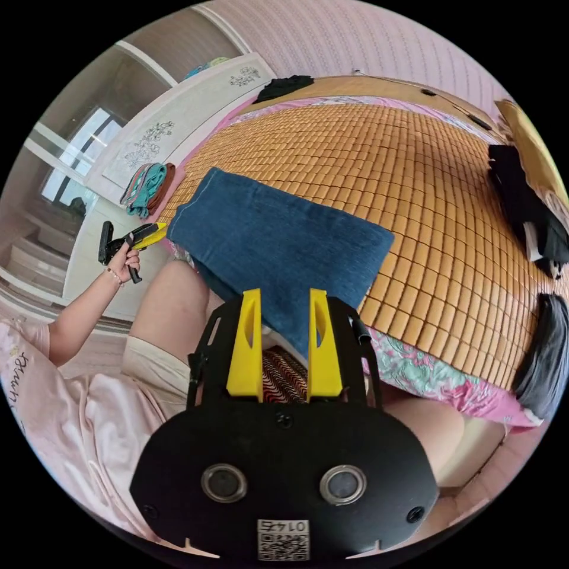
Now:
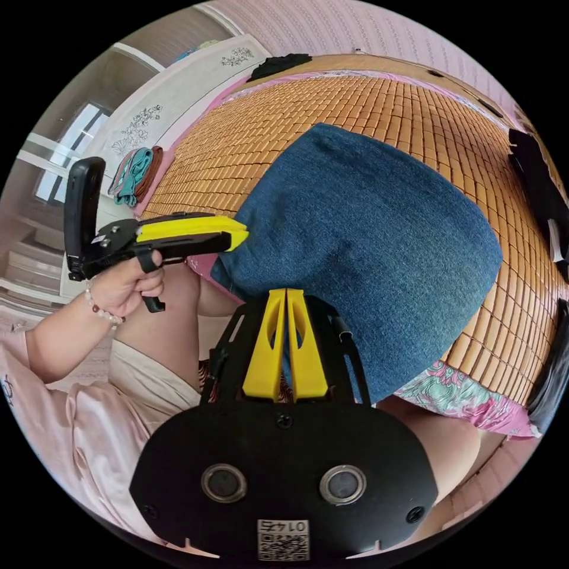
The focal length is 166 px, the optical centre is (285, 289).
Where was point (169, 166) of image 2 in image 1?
[180, 182]
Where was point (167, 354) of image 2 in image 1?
[179, 348]
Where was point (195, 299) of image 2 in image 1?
[203, 304]
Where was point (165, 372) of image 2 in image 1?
[177, 363]
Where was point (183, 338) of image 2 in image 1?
[193, 336]
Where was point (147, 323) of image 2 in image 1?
[163, 321]
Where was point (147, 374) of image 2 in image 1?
[161, 364]
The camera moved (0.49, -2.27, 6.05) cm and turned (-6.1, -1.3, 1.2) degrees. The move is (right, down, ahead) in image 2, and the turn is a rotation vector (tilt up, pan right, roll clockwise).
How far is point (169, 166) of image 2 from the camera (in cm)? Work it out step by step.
Same point in image 1: (180, 182)
Lens distortion: too large to triangulate
Depth by eye ≈ 53.9 cm
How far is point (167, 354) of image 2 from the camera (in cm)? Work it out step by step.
Same point in image 1: (179, 348)
Lens distortion: too large to triangulate
Depth by eye ≈ 23.6 cm
